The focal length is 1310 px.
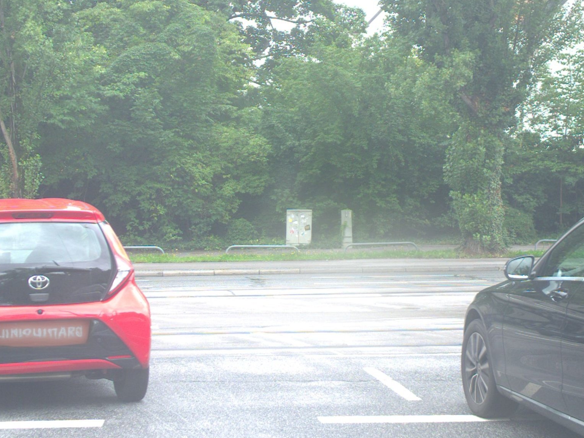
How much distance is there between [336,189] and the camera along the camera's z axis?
4041 cm

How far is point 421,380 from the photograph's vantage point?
10.3 metres

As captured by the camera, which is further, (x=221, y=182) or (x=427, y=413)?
(x=221, y=182)

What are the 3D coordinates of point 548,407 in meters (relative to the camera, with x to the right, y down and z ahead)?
(1.57, 1.14, 8.07)

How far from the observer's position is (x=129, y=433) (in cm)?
843

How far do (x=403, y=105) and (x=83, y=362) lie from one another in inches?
1170

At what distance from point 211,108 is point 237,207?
2.94 m

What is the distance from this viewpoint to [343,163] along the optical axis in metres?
38.2

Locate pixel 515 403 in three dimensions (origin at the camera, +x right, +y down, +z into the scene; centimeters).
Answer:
(137, 112, 808)

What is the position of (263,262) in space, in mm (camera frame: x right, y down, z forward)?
(-667, 1007, 30542)

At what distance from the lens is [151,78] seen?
3724cm

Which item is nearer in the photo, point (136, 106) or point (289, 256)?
point (289, 256)

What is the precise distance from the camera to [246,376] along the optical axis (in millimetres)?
10786

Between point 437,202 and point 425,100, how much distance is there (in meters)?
10.0

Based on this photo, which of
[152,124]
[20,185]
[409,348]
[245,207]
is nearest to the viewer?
[409,348]

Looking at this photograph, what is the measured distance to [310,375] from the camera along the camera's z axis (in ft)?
35.4

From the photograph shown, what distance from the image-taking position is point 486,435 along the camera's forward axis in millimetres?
8245

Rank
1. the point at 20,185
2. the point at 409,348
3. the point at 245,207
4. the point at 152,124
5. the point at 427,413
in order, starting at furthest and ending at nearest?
the point at 245,207, the point at 152,124, the point at 20,185, the point at 409,348, the point at 427,413

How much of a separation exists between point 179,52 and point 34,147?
23.9 feet

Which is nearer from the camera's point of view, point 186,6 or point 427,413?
point 427,413

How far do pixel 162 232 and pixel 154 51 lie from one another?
5166mm

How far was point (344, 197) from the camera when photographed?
133 feet

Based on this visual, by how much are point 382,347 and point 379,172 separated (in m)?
27.4
